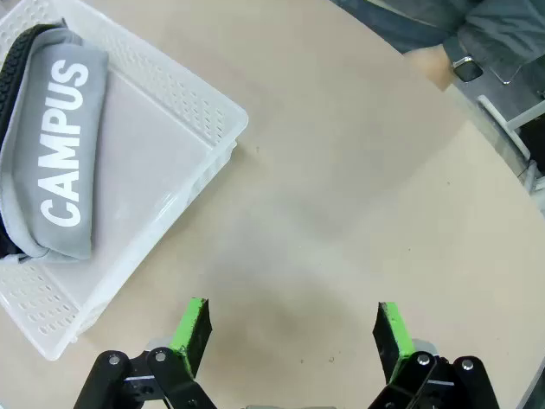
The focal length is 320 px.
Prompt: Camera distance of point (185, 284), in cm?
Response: 24.2 cm

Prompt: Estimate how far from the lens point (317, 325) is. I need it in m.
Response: 0.236 m

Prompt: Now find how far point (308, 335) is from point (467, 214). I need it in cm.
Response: 17.8 cm

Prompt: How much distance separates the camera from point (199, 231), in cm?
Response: 25.0 cm

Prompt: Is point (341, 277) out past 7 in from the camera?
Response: yes

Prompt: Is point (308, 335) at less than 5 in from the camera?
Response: no

